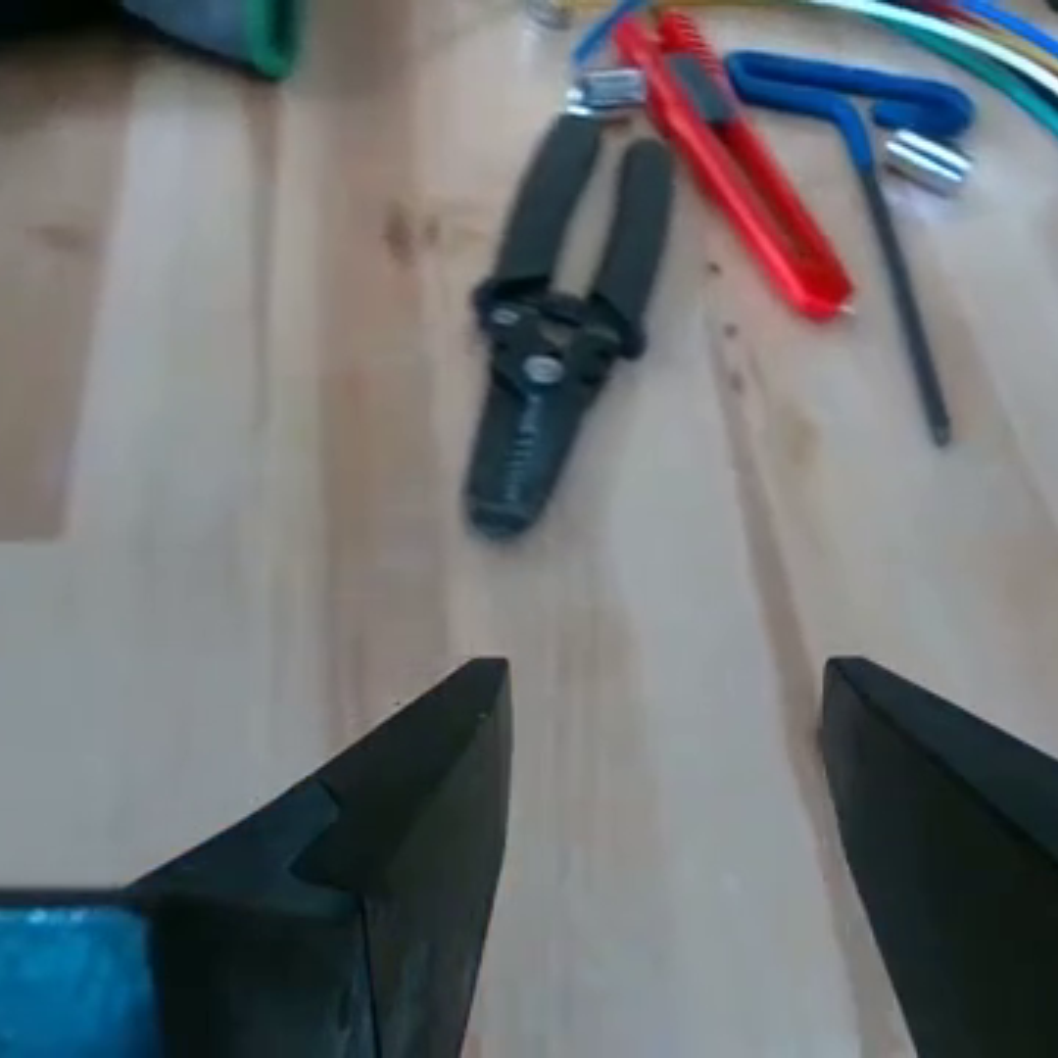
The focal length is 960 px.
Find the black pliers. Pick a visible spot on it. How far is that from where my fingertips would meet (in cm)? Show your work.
Where the fingertips would meet: at (682, 703), depth ≈ 11.0 cm
Black pliers: at (559, 333), depth ≈ 26.8 cm
Ahead = object depth - fingertip depth = 26.8 - 11.0 = 15.8 cm
Right of the fingertips ≈ -2.0 cm
Down from the fingertips ≈ -7.6 cm
Straight-line distance = sqrt(ahead^2 + right^2 + down^2) = sqrt(15.8^2 + (-2.0)^2 + (-7.6)^2) = 17.6 cm
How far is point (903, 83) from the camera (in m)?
0.369
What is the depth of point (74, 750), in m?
0.192
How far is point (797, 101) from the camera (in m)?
0.354
